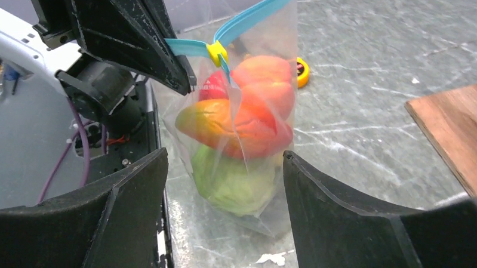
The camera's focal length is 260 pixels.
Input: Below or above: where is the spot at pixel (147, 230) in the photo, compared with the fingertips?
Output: below
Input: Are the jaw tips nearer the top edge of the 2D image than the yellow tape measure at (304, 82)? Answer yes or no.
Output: no
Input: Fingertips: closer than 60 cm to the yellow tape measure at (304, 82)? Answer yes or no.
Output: yes
